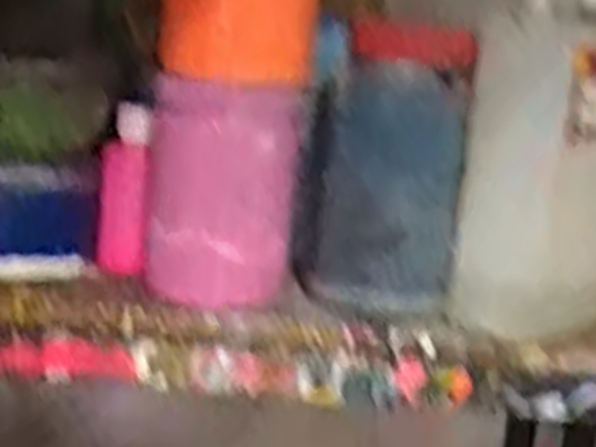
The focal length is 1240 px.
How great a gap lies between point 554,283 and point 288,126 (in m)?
0.18

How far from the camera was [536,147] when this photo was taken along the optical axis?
71.2 centimetres

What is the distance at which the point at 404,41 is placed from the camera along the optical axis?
0.77 metres

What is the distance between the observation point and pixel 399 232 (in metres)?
0.73

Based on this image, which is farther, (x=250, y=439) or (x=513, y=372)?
(x=250, y=439)

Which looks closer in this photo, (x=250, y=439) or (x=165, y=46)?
(x=165, y=46)

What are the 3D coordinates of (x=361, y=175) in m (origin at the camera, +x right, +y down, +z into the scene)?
(0.038, -0.028, 0.735)

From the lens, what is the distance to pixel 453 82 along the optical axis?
0.74 meters

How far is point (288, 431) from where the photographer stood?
1.50 metres

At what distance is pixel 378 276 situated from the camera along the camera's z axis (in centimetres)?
74.2

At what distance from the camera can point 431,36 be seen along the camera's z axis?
799 millimetres

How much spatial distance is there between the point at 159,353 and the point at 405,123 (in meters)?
0.20

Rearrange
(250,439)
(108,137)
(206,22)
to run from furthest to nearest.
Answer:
(250,439)
(108,137)
(206,22)

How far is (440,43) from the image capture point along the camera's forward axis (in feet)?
2.63

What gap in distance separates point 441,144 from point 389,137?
32mm

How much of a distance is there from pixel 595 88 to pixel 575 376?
176mm

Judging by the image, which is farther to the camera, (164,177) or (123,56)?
(123,56)

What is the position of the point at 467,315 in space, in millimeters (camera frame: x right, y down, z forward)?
(102, 55, 737)

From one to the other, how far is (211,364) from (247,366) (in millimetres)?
21

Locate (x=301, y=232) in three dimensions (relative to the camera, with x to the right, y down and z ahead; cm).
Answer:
(0.2, 0.6, 79.1)

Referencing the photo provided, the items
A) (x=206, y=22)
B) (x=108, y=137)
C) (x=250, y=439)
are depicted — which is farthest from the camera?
(x=250, y=439)

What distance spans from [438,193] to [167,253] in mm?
165

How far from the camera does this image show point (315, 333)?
727 mm
